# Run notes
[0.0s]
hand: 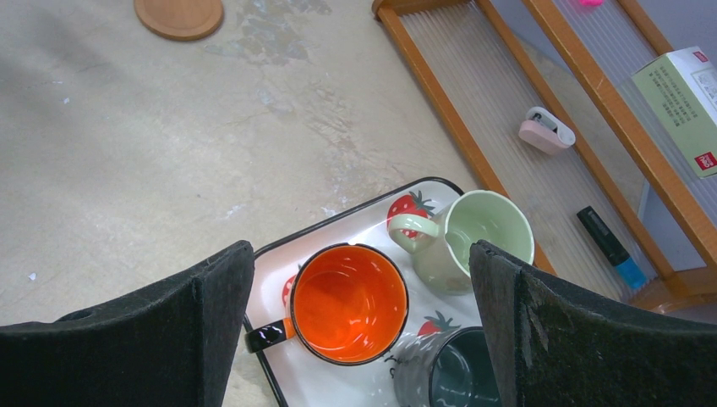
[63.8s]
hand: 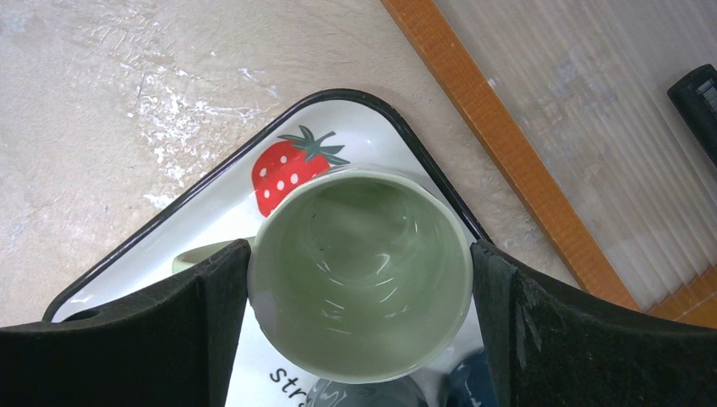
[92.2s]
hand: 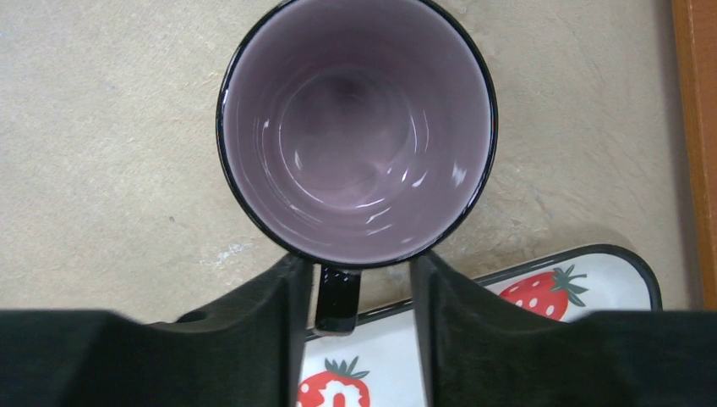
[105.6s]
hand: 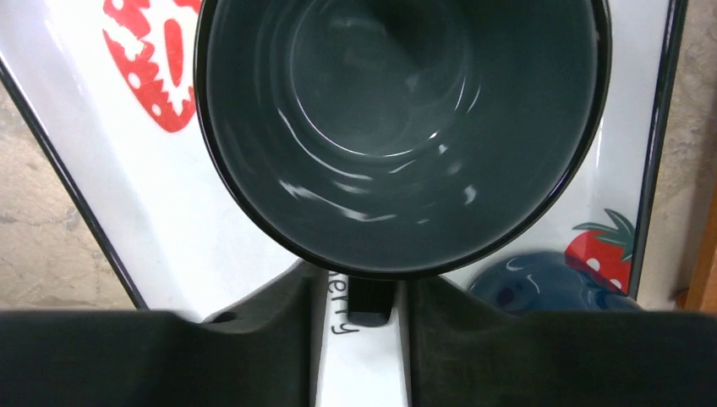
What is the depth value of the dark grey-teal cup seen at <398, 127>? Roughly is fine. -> 6 inches
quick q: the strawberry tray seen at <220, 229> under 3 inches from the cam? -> No
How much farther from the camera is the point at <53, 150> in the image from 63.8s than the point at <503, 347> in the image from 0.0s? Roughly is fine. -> 4 inches
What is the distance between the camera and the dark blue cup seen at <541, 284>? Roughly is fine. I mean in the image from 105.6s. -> 7 inches
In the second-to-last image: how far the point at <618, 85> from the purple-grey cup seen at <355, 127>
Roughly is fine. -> 6 inches
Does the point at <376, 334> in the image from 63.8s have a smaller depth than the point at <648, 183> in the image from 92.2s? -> Yes
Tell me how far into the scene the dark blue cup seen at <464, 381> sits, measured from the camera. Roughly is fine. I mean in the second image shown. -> 9 inches
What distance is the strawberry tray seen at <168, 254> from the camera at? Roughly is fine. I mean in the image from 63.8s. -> 9 inches
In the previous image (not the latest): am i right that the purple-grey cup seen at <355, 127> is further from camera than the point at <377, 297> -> No
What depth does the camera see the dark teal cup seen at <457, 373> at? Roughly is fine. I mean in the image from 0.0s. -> 14 inches
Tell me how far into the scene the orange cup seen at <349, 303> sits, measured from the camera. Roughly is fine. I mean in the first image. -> 14 inches
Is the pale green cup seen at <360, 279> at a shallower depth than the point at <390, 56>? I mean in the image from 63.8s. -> Yes
